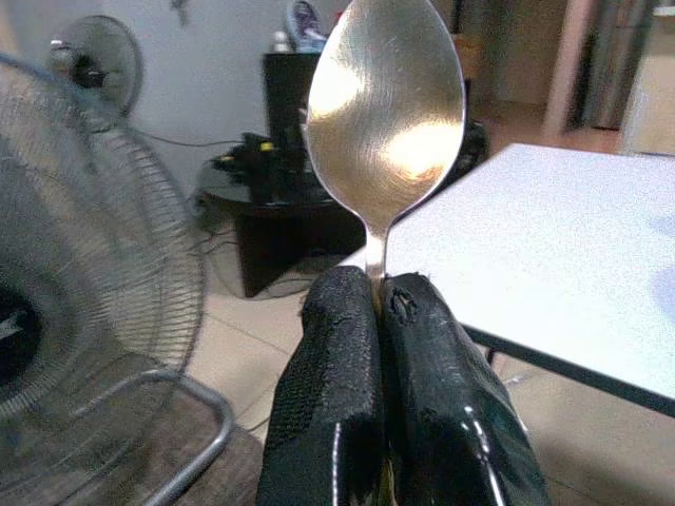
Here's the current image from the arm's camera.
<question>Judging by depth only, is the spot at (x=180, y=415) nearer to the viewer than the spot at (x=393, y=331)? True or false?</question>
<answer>False.</answer>
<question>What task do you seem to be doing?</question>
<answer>I seem to be gripping a spoon and holding it upright.</answer>
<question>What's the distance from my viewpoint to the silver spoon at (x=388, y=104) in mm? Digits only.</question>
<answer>113</answer>
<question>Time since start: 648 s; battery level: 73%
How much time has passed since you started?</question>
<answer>648 seconds have passed since I started.</answer>
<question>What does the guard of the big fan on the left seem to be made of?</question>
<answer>Metal wire</answer>
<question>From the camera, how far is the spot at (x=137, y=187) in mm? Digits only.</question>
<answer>405</answer>
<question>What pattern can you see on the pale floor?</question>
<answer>Straight lines between large tiles</answer>
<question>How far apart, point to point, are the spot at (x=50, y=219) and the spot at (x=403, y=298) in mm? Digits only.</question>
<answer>389</answer>
